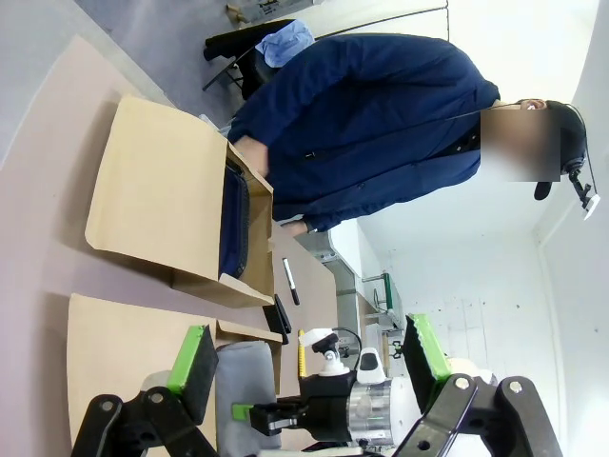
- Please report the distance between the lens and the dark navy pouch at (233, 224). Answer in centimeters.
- 56.0 centimeters.
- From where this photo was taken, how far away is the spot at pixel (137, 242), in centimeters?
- 36.9 centimeters.
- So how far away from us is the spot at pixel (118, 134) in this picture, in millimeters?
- 379 millimeters.
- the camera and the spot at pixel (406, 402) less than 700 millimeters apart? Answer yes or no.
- Yes.
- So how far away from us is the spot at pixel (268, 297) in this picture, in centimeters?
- 59.9 centimeters.
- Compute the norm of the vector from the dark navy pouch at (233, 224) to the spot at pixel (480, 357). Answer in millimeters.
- 3483 millimeters.
